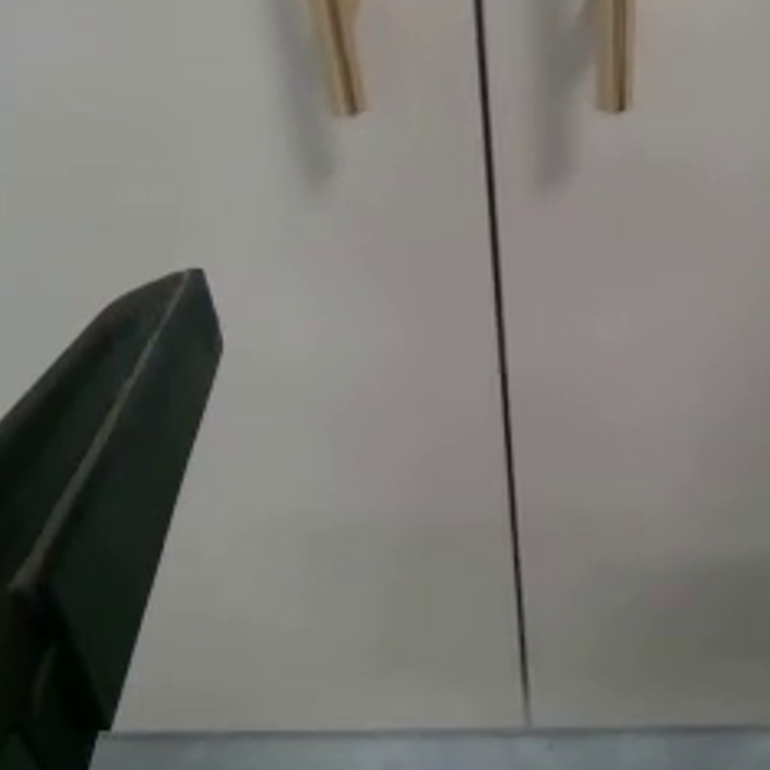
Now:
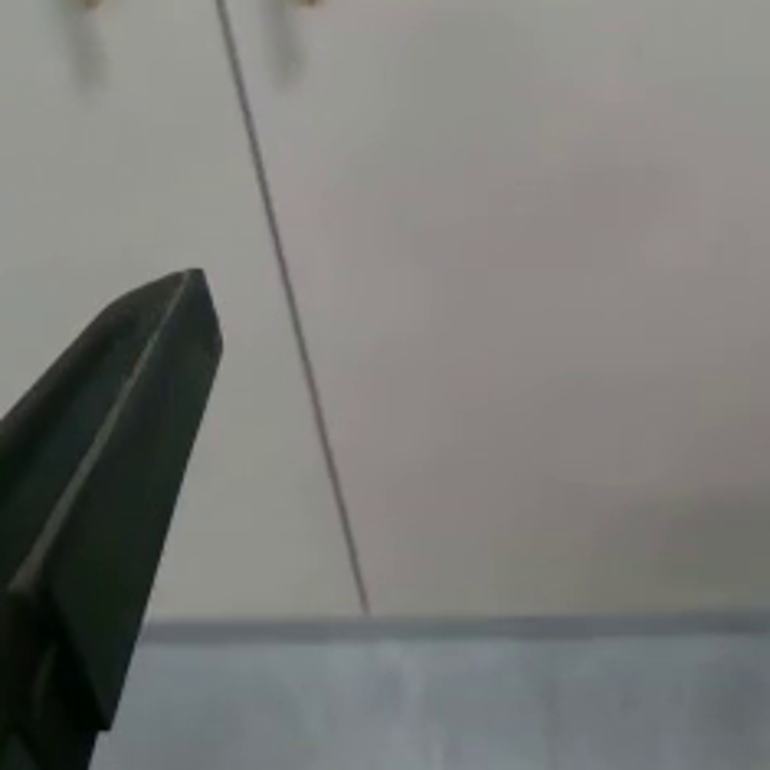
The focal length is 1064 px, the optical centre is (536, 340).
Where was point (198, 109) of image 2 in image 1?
[463, 250]
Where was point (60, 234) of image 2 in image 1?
[270, 383]
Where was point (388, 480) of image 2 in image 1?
[589, 620]
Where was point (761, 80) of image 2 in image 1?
out of view
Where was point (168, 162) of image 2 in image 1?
[415, 306]
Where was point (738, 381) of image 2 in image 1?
out of view
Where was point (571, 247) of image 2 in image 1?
out of view
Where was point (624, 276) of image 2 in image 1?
out of view
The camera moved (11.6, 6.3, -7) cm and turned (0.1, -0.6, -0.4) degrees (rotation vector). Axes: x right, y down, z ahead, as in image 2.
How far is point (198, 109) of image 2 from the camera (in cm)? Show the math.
Same point in image 1: (463, 250)
Lens distortion: small
Without the rotation = (463, 250) rotated by (-0.1, 0.6, 0.4) degrees = (475, 251)
Disparity in x = 475 − 198 = 277 px
Pixels from centre = 475 − 536 = -61 px
Depth = (focal length × move right − pixels from centre × move ahead) ÷ disparity = (1064 × 11.6 − (-61) × (-7)) ÷ 277 = (12342.4 − 427) ÷ 277 = 11915.4 ÷ 277 = 43.0 cm
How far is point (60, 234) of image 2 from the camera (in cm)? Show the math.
Same point in image 1: (270, 383)
Lens distortion: small
Without the rotation = (270, 383) rotated by (-0.1, 0.6, 0.4) degrees = (281, 383)
Disparity in x = 281 − 60 = 221 px
Pixels from centre = 281 − 536 = -255 px
Depth = (focal length × move right − pixels from centre × move ahead) ÷ disparity = (1064 × 11.6 − (-255) × (-7)) ÷ 221 = (12342.4 − 1785) ÷ 221 = 10557.4 ÷ 221 = 47.8 cm
